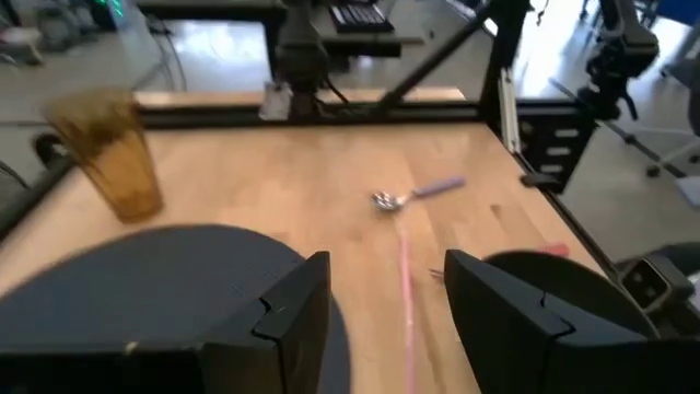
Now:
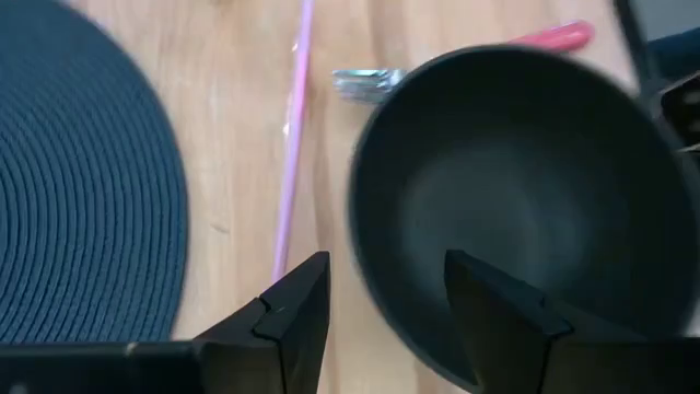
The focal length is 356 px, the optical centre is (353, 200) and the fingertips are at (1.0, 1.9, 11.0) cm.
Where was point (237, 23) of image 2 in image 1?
[366, 250]
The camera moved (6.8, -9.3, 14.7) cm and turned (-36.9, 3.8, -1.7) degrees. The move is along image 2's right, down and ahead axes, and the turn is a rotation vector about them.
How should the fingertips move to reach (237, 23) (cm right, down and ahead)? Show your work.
Same point in image 1: (366, 250)
Lens distortion: small
With the camera's turn undone = (366, 250) rotated by (36.9, -3.8, 1.7) degrees = (344, 3)
Disparity in x = 344 - 237 = 107 px
Pixels from centre = 344 - 353 = -9 px
Depth = (focal length · move right - pixels from centre · move ahead) / disparity = (356 · 6.8 - (-9) · 14.7) / 107 = (2420.8 - (-132.3)) / 107 = 2553.1 / 107 = 23.9 cm
Right of the camera ≈ -7.8 cm
Down from the camera ≈ -12.1 cm
Offset = (right, down, depth) - fingertips = (-7.8, -12.1, 23.9) - (1.0, 1.9, 11.0) = (-8.8, -14.0, 12.9) cm
Would the fingertips close on that exact spot? no
